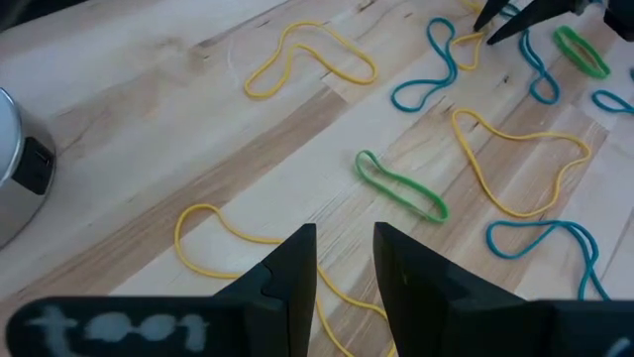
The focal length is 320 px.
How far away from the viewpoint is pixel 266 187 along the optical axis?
0.22 m

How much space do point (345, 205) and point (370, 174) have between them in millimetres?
33

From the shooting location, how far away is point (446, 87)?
29.2 cm

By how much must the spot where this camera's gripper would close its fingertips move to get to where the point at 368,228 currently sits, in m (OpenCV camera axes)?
(0.023, 0.013, 0.109)

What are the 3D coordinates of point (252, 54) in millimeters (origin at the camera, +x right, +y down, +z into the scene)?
(-57, -109, 274)

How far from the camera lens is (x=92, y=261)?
0.18 metres

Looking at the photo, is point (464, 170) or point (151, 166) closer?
point (151, 166)

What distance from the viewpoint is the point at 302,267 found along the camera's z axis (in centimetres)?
7.3

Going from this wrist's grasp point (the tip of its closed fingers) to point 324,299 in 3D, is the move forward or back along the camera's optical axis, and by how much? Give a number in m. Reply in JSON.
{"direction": "forward", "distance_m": 0.084}

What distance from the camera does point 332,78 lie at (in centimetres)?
27.5

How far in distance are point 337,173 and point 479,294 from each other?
0.18m

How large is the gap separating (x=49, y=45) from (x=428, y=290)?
1.048 ft

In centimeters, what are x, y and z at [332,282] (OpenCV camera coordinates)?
(0.8, 6.2, 19.9)

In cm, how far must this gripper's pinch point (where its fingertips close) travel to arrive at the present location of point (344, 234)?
10.6

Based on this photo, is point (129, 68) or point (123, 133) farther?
point (129, 68)

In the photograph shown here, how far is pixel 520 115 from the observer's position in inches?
11.44

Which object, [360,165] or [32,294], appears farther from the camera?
[360,165]

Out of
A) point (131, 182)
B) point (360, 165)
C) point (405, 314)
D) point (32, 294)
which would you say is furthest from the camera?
point (360, 165)

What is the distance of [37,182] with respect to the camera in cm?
18.5

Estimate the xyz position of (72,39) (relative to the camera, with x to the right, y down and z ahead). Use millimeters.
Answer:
(-195, -113, 252)

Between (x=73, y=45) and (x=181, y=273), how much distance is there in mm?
206

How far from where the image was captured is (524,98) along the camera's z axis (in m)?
0.30

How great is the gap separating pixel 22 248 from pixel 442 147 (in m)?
0.29

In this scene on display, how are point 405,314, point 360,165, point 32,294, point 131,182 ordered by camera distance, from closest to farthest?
point 405,314
point 32,294
point 131,182
point 360,165

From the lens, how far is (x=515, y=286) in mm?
215

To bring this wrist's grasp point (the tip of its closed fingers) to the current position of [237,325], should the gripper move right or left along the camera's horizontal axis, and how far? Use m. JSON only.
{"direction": "left", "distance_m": 0.019}

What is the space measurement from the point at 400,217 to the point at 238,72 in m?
0.17
